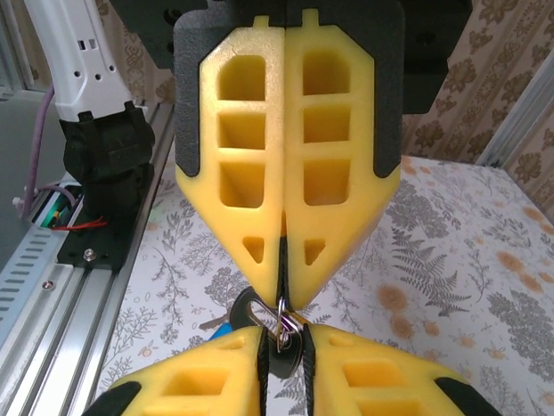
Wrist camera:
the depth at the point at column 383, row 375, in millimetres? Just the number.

71

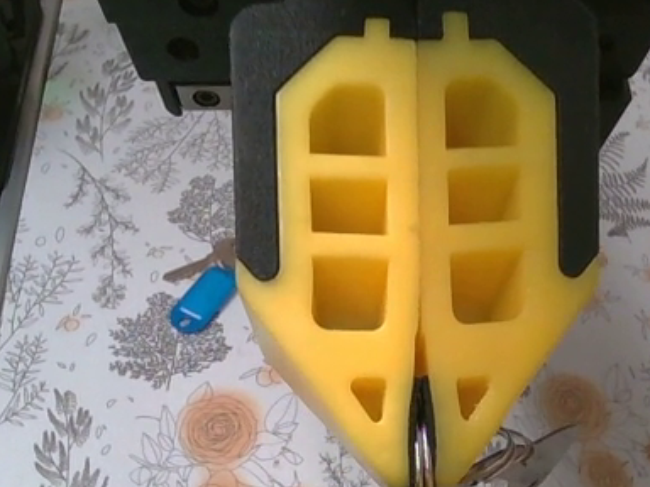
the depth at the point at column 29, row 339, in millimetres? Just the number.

353

